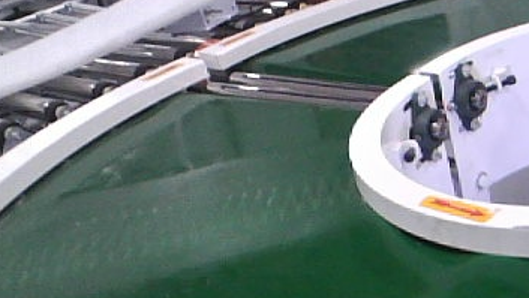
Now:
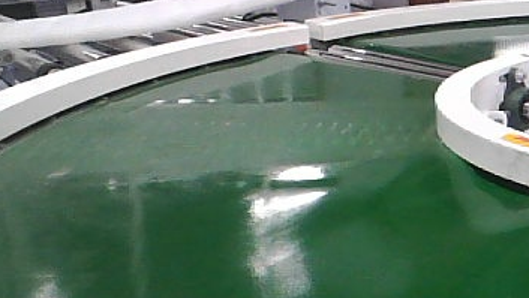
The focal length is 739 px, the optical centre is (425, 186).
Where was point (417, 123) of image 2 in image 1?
[337, 176]
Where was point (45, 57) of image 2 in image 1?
out of view
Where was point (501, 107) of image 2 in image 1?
[411, 133]
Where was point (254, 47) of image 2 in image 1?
[154, 96]
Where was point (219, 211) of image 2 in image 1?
out of view
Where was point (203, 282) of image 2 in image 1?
out of view
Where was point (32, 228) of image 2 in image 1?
out of view
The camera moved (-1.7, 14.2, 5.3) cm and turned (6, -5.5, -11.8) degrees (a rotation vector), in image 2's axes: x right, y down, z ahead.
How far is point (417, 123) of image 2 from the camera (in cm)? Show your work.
In image 1: (337, 176)
Lens distortion: small
With the camera's turn undone = (337, 176) rotated by (-6, 5.5, 11.8) degrees = (404, 242)
Disparity in y = 242 - 123 = 119 px
Pixels from centre = 242 - 186 = 56 px
Depth = (focal length × move down - pixels from centre × move ahead) / disparity = (739 × 14.2 - 56 × 5.3) / 119 = (10493.8 - 296.8) / 119 = 10197 / 119 = 85.7 cm
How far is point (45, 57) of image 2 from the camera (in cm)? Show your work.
In image 1: out of view, so can't triangulate
Estimated depth ≈ 159.9 cm
